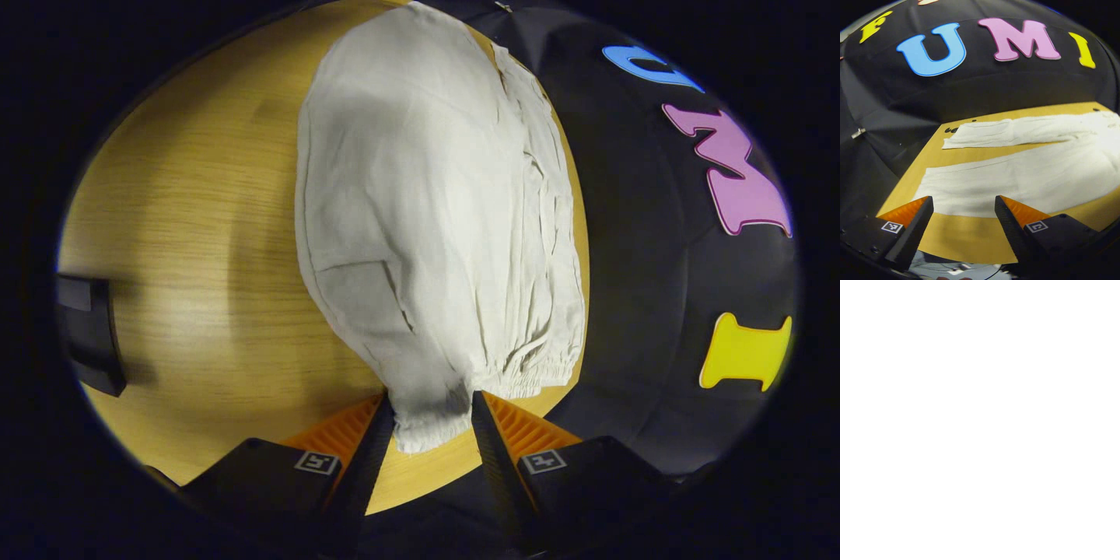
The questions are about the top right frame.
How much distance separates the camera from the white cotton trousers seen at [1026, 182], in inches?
About 11.4 in.
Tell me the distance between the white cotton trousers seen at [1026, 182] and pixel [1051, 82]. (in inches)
Roughly 22.0 in.
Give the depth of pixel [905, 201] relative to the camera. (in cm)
The camera is 29.2 cm from pixel [905, 201].
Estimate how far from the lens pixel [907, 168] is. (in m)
Roughly 0.752 m from the viewpoint.
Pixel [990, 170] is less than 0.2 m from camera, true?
No.
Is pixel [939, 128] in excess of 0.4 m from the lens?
Yes.
